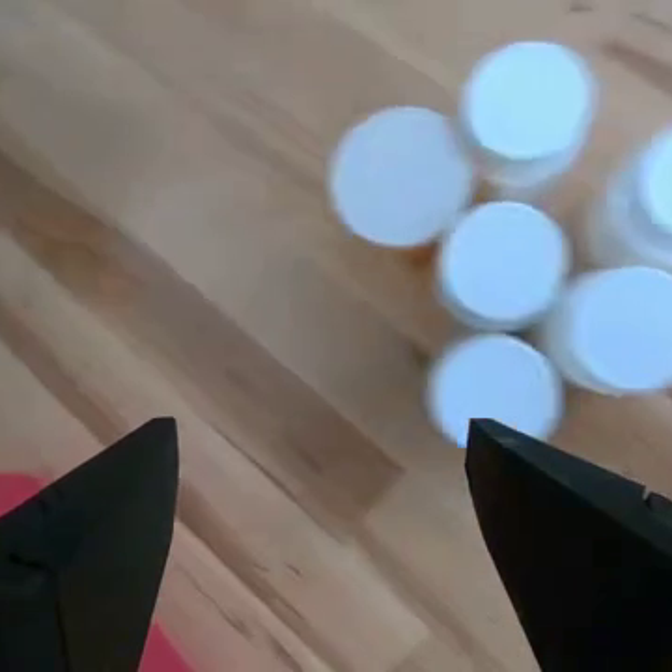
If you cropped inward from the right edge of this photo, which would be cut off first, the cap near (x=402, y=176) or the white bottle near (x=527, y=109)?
the white bottle
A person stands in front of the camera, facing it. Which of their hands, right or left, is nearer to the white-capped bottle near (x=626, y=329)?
left
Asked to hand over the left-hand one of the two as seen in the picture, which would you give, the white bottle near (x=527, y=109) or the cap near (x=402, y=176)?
the cap
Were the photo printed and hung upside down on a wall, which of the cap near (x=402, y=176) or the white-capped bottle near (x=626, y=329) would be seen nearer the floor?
the cap
